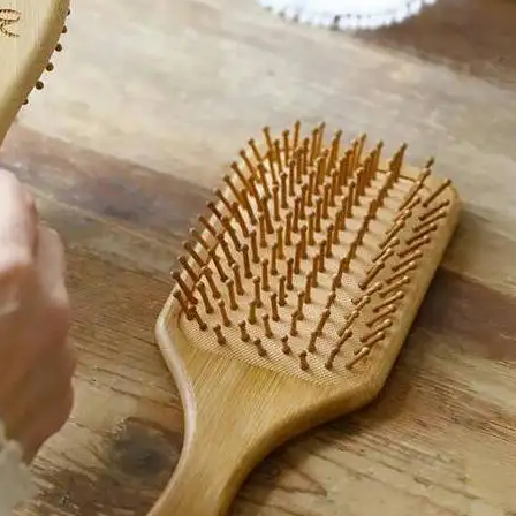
range to the bristle pad (millimetres):
788
the bristle pad at (x=308, y=252) distance from pixel (x=139, y=168) (millimetres):
98
camera range to pixel (x=506, y=248) (millimetres):
813
camera-to-pixel (x=357, y=386) distance (millimetres):
744
camera-to-pixel (x=361, y=169) distance (millimetres):
808
distance between pixel (x=361, y=169) and pixel (x=506, y=248) (millimetres):
73
pixel (x=139, y=168) distance from viewpoint (millimetres):
851
